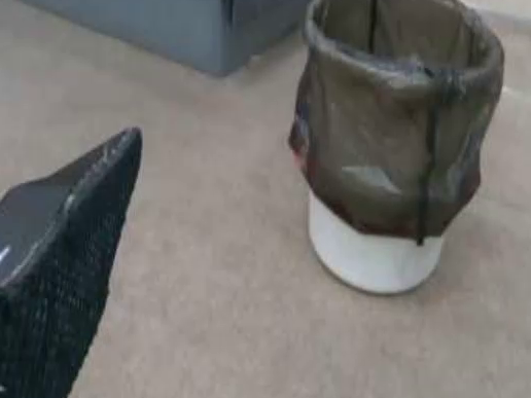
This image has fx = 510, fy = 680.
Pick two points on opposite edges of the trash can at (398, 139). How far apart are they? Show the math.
Actual size ≈ 23.1 cm
Edges: (293, 125), (478, 151)
Size in the image = √((478 − 293)² + (151 − 125)²) = 187 px
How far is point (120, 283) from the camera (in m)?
0.634
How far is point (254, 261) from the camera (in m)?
0.683
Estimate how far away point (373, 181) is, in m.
0.577
